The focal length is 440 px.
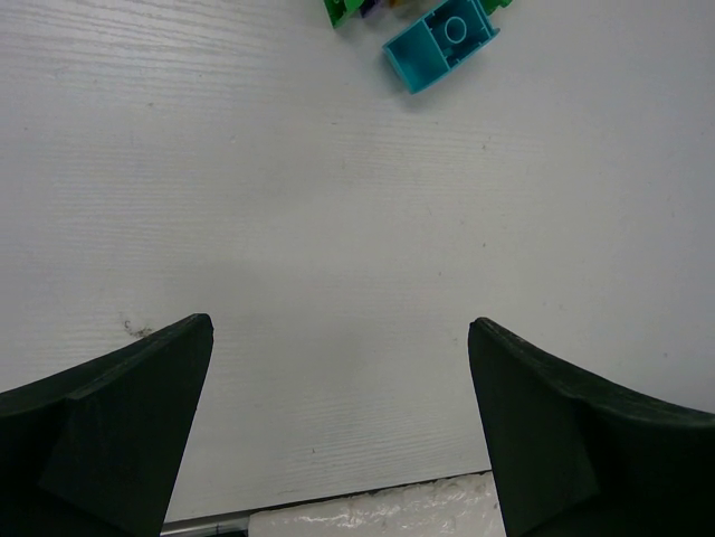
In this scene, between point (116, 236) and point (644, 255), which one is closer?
point (116, 236)

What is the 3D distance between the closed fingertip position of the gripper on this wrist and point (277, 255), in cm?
13.3

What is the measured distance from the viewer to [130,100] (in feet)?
0.754

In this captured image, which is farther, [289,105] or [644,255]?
[644,255]

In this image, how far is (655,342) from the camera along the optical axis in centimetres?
39.2

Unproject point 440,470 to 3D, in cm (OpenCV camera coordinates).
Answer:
(7.1, 15.8, 35.2)

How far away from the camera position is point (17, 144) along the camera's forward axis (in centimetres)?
22.0

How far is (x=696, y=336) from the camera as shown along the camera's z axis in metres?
0.407

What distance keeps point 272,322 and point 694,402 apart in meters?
0.429

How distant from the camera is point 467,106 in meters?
0.286

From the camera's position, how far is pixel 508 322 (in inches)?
13.29

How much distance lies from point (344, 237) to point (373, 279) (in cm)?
3.5

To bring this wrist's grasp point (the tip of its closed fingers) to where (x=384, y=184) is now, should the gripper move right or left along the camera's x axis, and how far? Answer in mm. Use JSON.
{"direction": "right", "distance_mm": 26}

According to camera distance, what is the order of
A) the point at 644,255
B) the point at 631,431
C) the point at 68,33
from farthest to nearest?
the point at 644,255 > the point at 68,33 > the point at 631,431

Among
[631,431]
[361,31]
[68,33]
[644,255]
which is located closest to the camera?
[631,431]

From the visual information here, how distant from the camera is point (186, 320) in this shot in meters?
0.136

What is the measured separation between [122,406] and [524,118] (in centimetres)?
30.1

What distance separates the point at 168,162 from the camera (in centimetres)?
24.2

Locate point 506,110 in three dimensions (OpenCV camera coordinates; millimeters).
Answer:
(105, -112, 295)

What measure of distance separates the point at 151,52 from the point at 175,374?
7.45 inches

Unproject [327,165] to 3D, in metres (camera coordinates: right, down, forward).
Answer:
(-0.015, -0.068, 0.268)

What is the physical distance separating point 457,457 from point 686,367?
249 mm

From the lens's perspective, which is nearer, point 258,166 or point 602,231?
point 258,166

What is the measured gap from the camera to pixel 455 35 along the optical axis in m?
0.240

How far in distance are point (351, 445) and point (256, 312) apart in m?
0.126

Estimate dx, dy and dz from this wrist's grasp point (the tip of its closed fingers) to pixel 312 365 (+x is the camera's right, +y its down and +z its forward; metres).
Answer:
(-0.022, 0.044, 0.147)

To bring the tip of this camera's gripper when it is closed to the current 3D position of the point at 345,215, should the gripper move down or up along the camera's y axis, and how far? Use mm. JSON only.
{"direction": "up", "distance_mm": 55}
